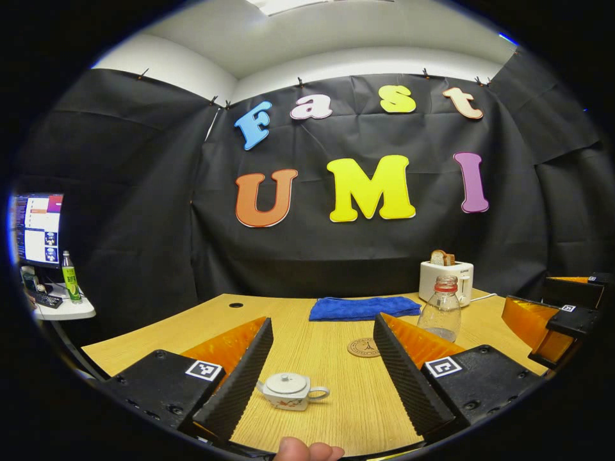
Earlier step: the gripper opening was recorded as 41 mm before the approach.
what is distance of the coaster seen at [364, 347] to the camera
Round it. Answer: Looks like 36 centimeters.
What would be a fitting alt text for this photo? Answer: A fisheye view from a gripper over a wooden table, with colorful letters on a black backdrop behind it.
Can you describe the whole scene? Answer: A gripper with black and orange jaws reaches over a light wooden table holding a small white teapot, a folded blue cloth, a round coaster, a clear bottle and a white toaster. Behind the table, black fabric covers the walls and carries large colorful letters spelling "Fast UMI". Part of a lit screen and a green bottle can be seen on the left.
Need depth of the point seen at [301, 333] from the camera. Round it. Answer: The point seen at [301, 333] sits about 46 centimeters away.
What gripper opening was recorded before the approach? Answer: The recorded gripper opening was 41 mm.
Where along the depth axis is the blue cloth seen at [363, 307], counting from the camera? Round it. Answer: Around 56 centimeters.
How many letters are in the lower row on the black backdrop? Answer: There are three letters in the lower row.
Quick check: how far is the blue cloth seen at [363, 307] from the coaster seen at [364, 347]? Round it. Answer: The distance is about 21 centimeters.
